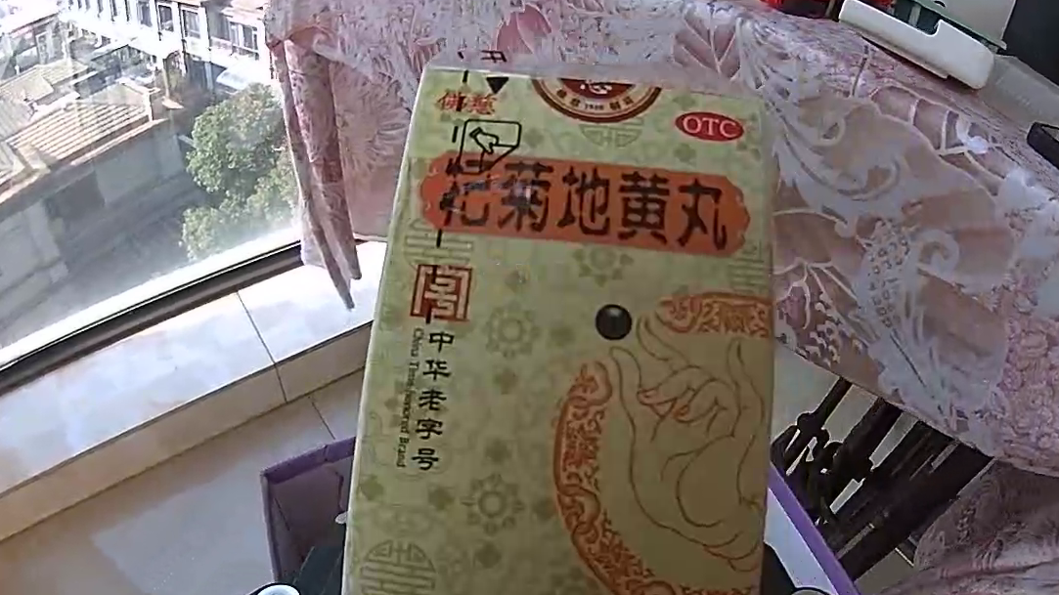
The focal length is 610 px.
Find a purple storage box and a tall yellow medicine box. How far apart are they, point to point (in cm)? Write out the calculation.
Purple storage box: at (296, 487), depth ≈ 26.3 cm
Tall yellow medicine box: at (560, 418), depth ≈ 6.8 cm
Gap across the image ≈ 13.5 cm
Depth gap = 26.3 - 6.8 = 19.5 cm
Straight-line distance = √(gap across the image² + depth gap²) = √(13.5² + 19.5²) = 23.7 cm
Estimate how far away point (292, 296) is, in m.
0.96
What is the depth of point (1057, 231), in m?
0.15
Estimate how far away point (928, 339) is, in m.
0.21
